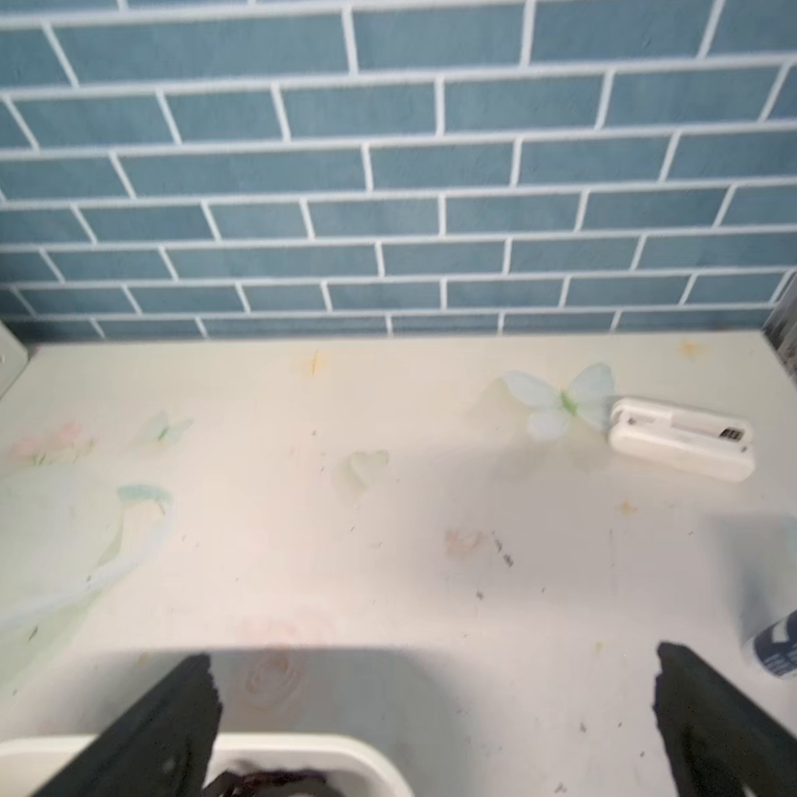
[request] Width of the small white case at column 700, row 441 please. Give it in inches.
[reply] 1.9 inches
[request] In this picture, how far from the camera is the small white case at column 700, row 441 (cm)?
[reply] 34.5 centimetres
